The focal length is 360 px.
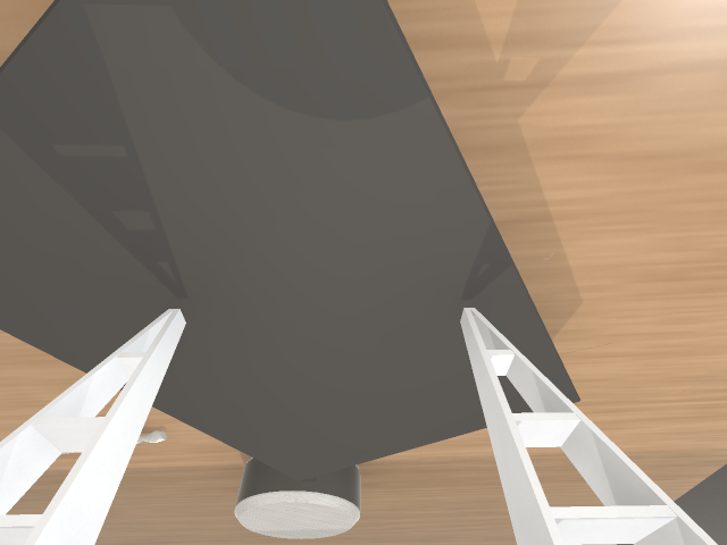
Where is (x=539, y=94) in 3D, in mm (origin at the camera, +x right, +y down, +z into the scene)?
(51, -52, 106)

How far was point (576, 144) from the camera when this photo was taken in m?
0.116

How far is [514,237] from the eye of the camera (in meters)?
0.139

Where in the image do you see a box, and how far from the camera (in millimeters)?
(256,223), 96 millimeters

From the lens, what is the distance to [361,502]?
0.322 m

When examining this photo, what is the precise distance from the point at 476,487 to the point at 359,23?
13.29 inches

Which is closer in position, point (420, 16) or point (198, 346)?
point (420, 16)

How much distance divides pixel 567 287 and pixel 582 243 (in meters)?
0.023

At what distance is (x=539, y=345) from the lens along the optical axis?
13.0 centimetres

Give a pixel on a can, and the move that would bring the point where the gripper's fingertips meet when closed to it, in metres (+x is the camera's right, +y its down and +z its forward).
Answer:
(298, 502), offset (-0.028, 0.127, 0.111)

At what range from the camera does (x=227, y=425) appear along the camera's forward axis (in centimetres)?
16.5

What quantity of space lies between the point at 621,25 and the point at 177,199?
123 mm

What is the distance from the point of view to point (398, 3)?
0.302 feet

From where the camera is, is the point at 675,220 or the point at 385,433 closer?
the point at 675,220

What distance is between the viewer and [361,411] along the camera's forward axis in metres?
0.158

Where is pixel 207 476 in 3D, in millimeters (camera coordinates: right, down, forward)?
(-120, 157, 281)

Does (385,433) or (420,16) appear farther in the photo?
(385,433)

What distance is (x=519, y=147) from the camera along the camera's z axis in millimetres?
116

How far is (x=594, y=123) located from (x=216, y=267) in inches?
4.78
